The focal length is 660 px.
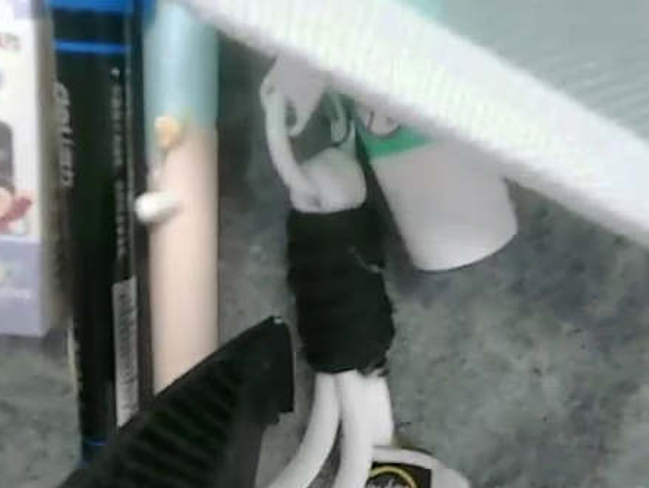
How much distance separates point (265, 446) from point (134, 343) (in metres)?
0.039

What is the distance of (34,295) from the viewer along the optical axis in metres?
0.109

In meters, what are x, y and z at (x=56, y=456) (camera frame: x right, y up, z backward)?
(-0.053, -0.042, -0.134)

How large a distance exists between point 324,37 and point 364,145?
0.043 m

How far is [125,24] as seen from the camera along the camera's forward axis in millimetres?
93

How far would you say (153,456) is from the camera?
0.092 metres

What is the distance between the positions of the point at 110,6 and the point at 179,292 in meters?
0.045

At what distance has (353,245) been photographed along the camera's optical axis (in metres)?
0.109

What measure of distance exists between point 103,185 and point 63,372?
47 mm

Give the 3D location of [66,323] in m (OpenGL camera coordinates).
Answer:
(-0.048, -0.015, -0.125)

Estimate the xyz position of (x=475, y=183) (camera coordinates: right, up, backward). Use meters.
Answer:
(0.023, 0.009, -0.102)

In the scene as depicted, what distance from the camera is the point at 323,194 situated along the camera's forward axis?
0.352 feet

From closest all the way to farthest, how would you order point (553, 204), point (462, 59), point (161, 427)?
1. point (462, 59)
2. point (161, 427)
3. point (553, 204)

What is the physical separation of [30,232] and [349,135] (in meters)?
0.053

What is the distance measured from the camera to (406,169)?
4.06 inches

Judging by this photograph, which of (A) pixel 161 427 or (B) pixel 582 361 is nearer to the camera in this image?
(A) pixel 161 427

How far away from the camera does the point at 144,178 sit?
104mm

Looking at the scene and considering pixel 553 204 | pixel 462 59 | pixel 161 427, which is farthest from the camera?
pixel 553 204

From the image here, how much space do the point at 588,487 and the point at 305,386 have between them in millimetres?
64

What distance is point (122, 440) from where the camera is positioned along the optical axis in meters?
0.093

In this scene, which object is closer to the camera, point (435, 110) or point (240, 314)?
point (435, 110)

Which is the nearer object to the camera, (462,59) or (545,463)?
(462,59)

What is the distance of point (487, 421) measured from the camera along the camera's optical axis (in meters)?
0.134
